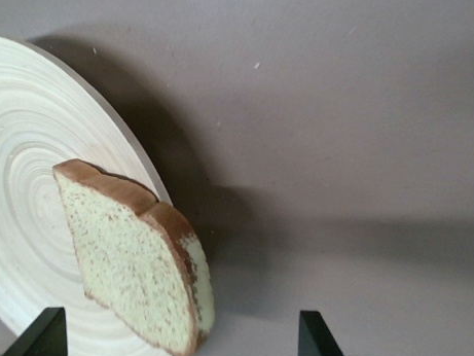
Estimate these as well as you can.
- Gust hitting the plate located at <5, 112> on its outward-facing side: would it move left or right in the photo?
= right
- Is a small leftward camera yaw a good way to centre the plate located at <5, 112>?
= yes
